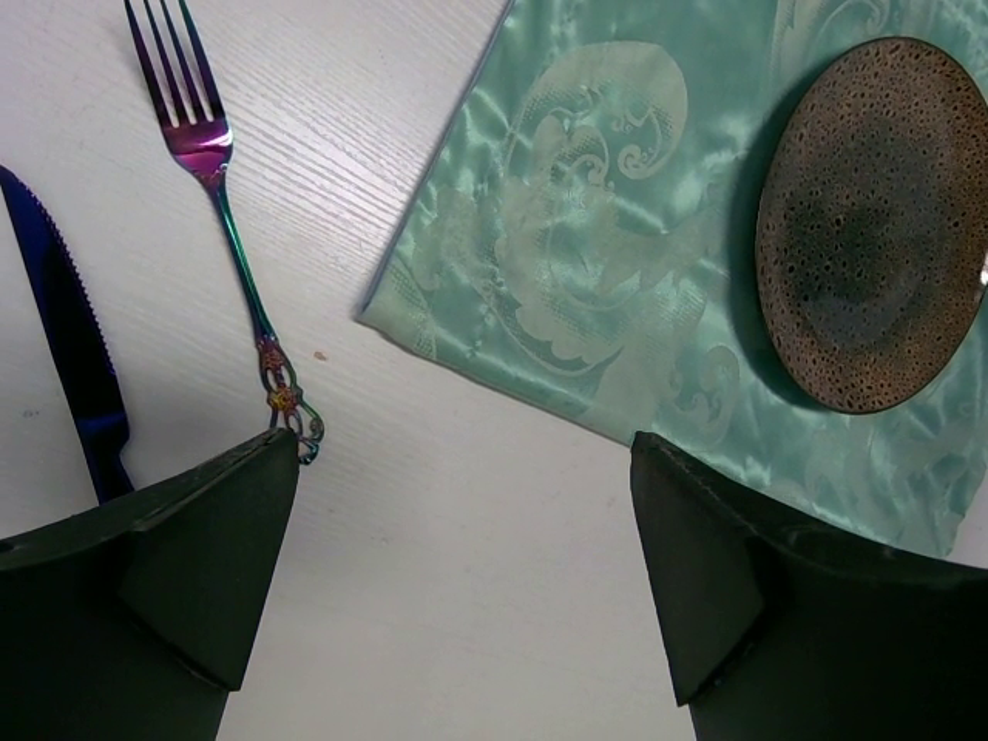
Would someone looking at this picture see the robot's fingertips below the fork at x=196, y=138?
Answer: Yes.
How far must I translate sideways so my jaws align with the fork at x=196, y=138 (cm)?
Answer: Should be 11.6 centimeters to the left.
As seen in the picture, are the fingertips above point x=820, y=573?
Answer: Yes.
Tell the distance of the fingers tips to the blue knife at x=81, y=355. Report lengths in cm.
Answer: Approximately 19.4 centimeters.
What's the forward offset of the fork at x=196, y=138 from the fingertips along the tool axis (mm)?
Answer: Around 155 millimeters to go.
